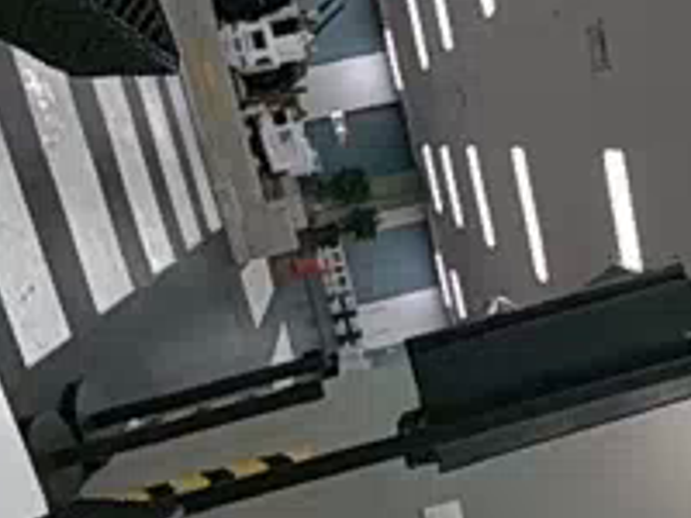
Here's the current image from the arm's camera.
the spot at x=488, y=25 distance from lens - 665.0 cm.
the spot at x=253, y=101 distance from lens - 967.2 cm.
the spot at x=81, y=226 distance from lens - 336.4 cm.
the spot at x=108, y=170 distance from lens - 391.4 cm.
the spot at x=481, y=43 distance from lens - 699.8 cm.
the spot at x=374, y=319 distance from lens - 1282.9 cm.
